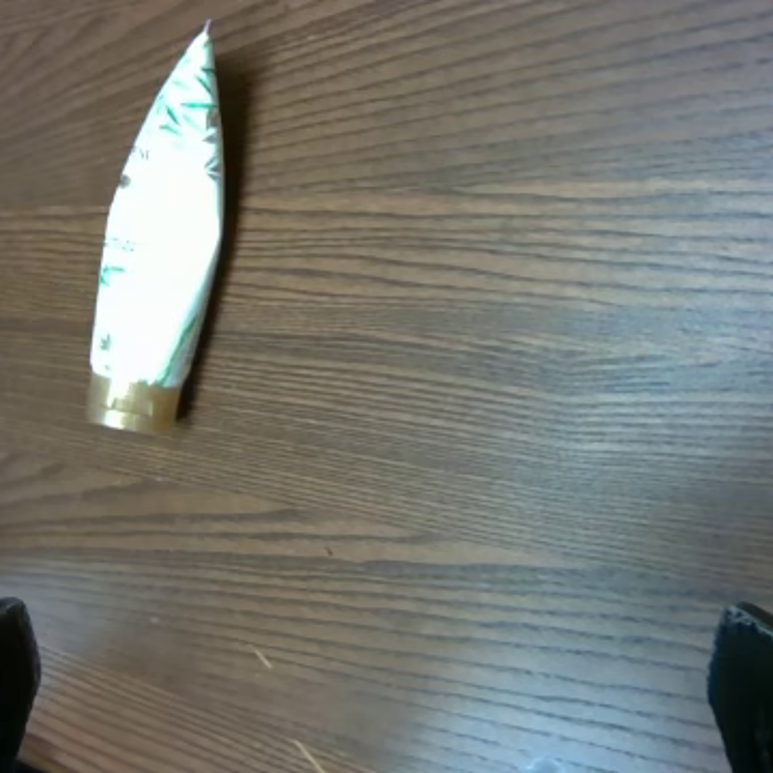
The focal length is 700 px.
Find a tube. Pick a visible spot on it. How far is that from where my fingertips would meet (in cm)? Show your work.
Where the fingertips would meet: at (368, 638), depth ≈ 9.5 cm
Tube: at (164, 232), depth ≈ 35.9 cm
Forward = object depth − fingertip depth = 35.9 − 9.5 = 26.4 cm
Right of the fingertips ≈ -10.6 cm
Down from the fingertips ≈ -11.2 cm
Total distance = √(forward² + right² + down²) = √(26.4² + (-10.6)² + (-11.2)²) = 30.6 cm
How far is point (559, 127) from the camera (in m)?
0.304
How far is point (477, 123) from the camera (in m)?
0.321
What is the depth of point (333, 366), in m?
0.355
